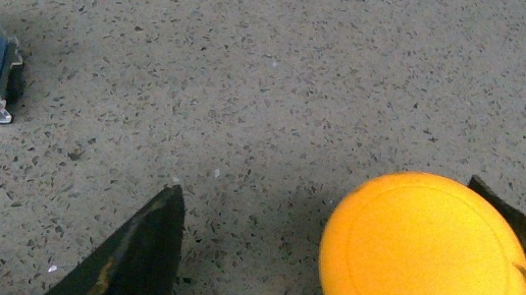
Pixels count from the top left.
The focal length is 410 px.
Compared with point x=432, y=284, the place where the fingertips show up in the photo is higher.
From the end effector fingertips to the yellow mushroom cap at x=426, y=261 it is 3.5 centimeters.
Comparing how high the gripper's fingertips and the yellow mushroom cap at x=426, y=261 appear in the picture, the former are higher.
